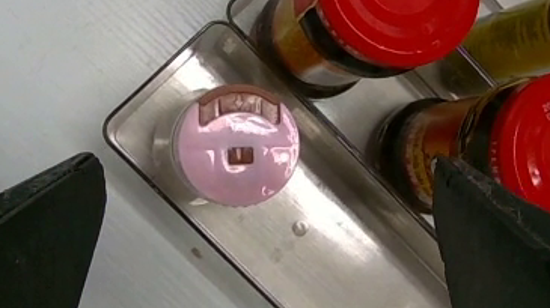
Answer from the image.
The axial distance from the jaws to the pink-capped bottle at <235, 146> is 1.8 inches.
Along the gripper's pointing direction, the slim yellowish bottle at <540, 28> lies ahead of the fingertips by 4.8 inches.
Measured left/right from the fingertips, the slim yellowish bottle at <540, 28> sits 4.9 inches to the right.
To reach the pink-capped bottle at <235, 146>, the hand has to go left.
